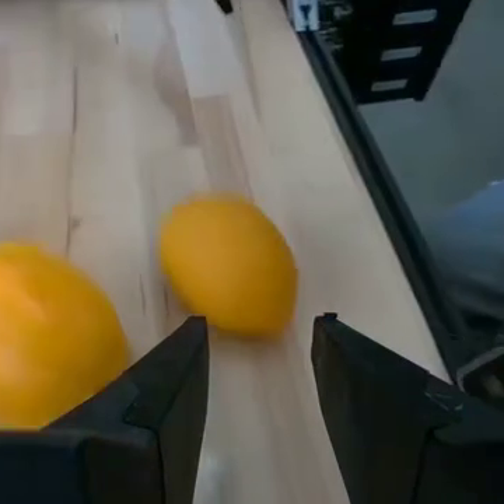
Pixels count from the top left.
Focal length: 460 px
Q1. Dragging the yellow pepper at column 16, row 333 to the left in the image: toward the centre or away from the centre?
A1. Away from the centre.

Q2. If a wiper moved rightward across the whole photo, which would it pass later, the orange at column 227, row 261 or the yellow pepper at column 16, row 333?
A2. The orange.

